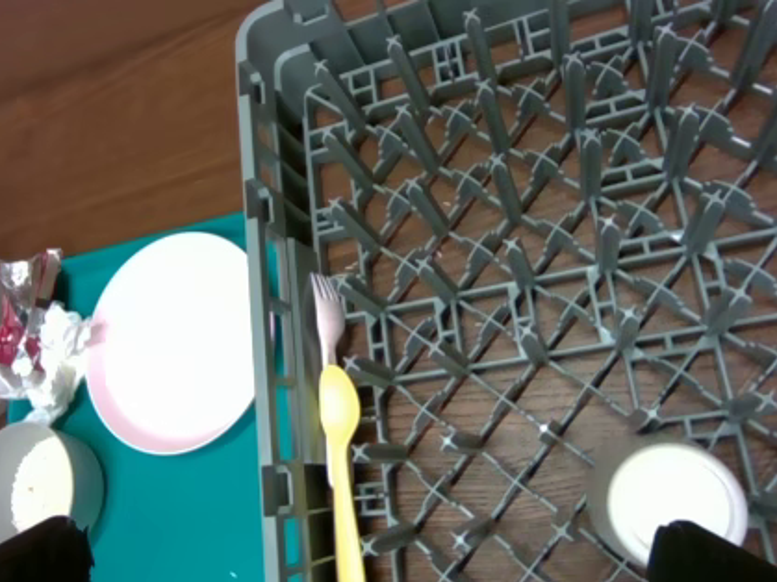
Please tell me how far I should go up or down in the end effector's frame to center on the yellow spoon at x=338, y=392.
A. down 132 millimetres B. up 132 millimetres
A. down 132 millimetres

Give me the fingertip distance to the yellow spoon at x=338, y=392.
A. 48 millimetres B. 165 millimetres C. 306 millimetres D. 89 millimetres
C. 306 millimetres

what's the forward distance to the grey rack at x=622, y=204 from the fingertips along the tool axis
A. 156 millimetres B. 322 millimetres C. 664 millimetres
B. 322 millimetres

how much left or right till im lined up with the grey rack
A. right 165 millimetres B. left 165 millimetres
A. right 165 millimetres

